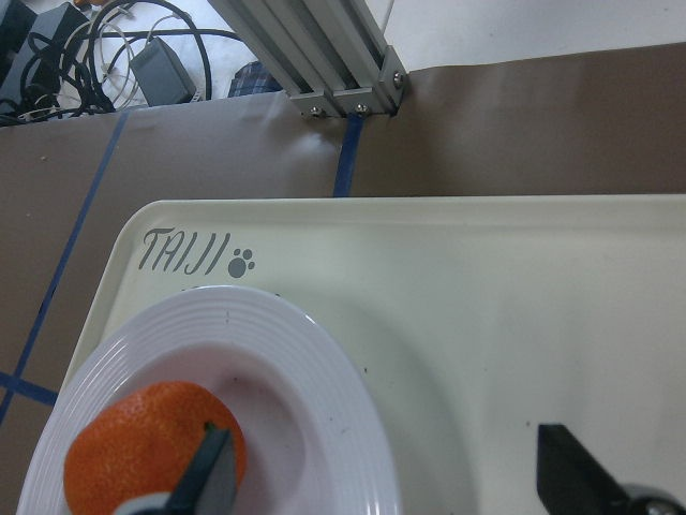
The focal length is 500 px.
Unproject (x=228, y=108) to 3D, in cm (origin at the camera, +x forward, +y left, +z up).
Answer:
(36.7, 8.9, 10.7)

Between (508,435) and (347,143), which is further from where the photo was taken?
(347,143)

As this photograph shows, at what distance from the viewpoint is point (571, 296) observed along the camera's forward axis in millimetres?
210

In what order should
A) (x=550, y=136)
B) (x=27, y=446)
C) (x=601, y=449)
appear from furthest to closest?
(x=27, y=446)
(x=550, y=136)
(x=601, y=449)

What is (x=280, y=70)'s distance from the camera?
0.279m

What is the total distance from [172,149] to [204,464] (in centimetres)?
30.8

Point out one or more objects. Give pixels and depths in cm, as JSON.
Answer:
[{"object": "plate", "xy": [322, 365], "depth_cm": 22.3}]

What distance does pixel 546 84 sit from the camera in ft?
0.830

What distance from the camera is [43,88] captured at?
1.901 feet

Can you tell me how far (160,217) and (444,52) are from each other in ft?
0.724

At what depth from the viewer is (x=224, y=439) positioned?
13.7 cm

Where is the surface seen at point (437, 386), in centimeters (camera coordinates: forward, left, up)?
(22.2, -4.0, -6.0)

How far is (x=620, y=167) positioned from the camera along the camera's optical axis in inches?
8.70

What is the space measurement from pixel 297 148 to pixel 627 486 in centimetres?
24.7

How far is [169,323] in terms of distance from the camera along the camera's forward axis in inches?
10.50

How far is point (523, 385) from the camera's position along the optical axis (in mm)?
206

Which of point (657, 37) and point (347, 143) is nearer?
point (657, 37)

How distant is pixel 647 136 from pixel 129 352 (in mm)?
280
